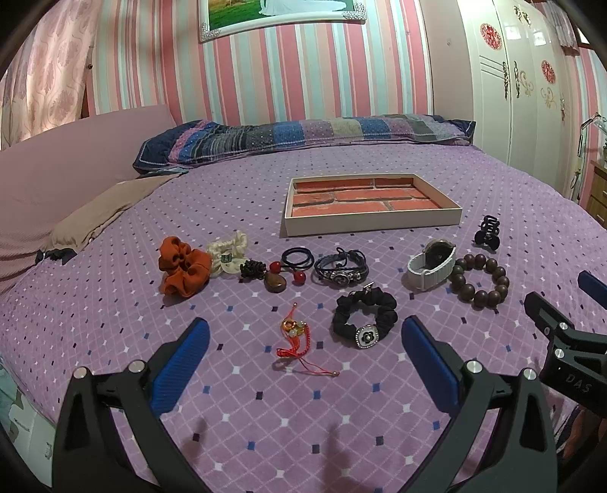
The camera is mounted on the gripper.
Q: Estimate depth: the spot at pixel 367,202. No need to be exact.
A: 49 cm
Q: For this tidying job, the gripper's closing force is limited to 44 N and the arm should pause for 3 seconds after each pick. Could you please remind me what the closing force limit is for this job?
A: The gripper's closing force is limited to 44 N.
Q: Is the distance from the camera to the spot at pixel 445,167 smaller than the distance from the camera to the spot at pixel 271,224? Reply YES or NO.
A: NO
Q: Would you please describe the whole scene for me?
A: The photo shows a bedroom with striped wallpaper, a pale wardrobe and a large bed under a purple patterned cover. A shallow tray with a brick-like pattern sits on the bed, with hair ties, bracelets and other small accessories laid out in front of it. Black gripper arms with blue pads reach in from the lower part of the view.
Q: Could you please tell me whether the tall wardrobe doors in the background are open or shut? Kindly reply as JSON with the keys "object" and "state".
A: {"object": "wardrobe doors", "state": "shut"}
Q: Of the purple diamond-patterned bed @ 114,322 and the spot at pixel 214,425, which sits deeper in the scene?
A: the purple diamond-patterned bed @ 114,322
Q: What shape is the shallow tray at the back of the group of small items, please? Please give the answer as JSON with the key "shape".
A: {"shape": "rectangular"}
